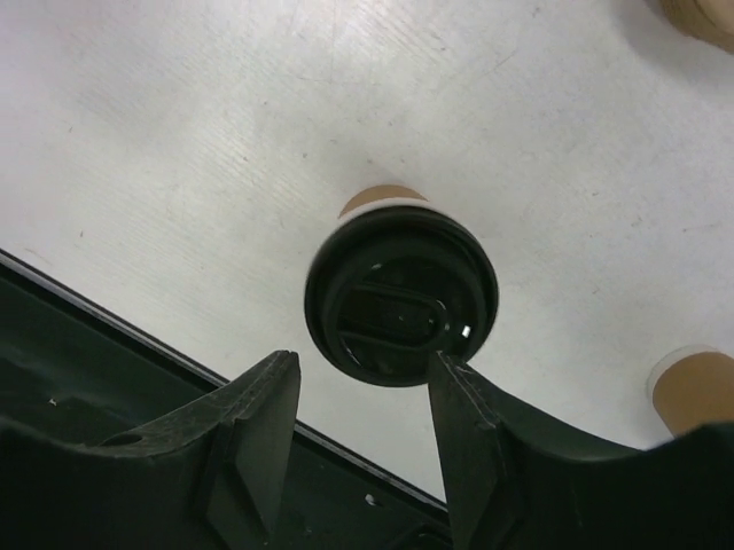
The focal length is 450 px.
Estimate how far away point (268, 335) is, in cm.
32.9
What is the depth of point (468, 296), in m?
0.19
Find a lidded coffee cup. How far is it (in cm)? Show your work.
Position in the image: (401, 298)
Endpoints: (313, 340), (483, 250)
Size in pixels = sqrt((483 - 313)^2 + (340 - 250)^2) = 192 px
Physical size ≈ 8.5 cm
Depth = focal length * physical size / size in pixels = 450 * 8.5 / 192 = 19.9 cm
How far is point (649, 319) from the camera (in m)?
0.33
